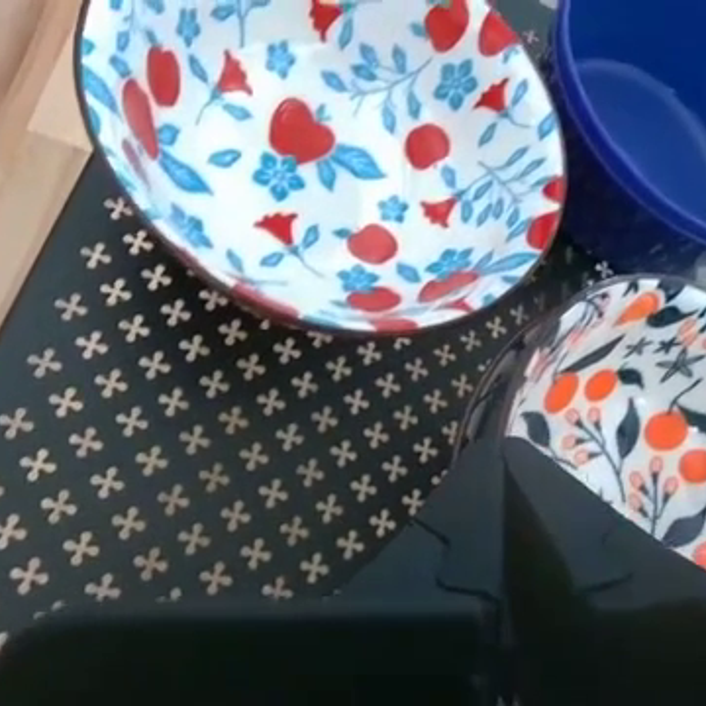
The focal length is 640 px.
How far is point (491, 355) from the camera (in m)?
0.212
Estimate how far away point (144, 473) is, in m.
0.157
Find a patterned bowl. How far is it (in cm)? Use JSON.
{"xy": [324, 134], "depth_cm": 19.8}
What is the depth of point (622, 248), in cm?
22.2
